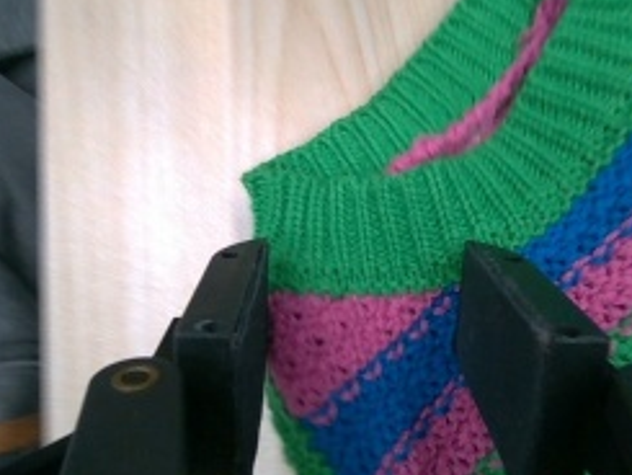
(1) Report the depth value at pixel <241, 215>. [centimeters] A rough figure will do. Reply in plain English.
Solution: In this image, the depth of pixel <241, 215> is roughly 13 cm.
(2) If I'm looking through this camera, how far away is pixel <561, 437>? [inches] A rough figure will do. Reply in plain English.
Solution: The estimated depth of pixel <561, 437> from the camera is 3 in.
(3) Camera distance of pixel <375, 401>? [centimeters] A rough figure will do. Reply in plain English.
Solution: The range from the camera to pixel <375, 401> is 9 cm.
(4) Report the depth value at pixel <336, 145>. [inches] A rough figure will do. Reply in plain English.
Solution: Pixel <336, 145> is at a depth of 5 in.
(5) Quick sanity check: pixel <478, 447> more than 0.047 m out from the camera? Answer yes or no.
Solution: Yes
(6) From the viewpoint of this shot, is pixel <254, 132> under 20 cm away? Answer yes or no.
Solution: Yes
